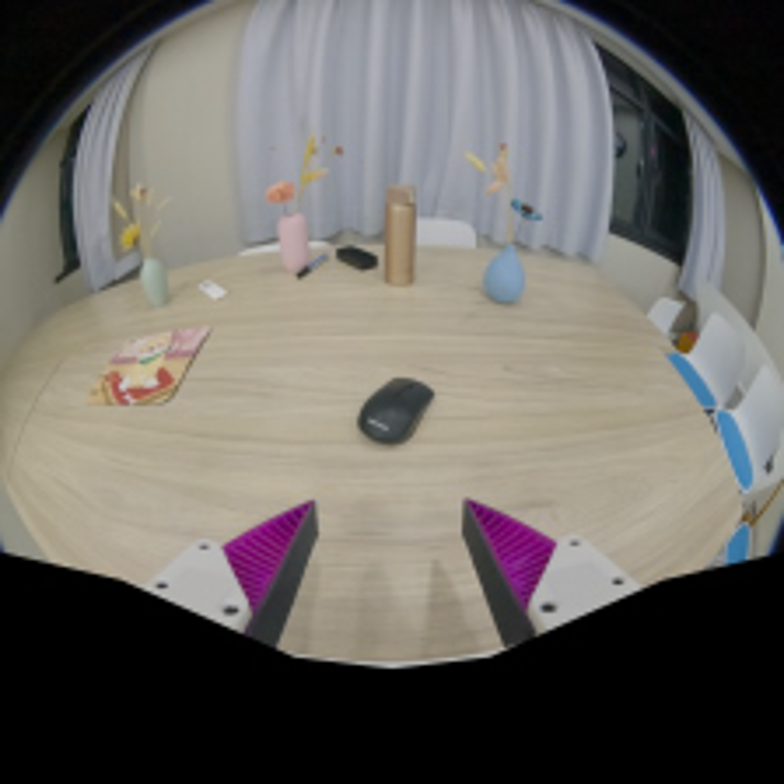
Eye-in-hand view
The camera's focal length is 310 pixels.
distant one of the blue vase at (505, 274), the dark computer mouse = blue vase
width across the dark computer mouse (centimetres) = 5.8
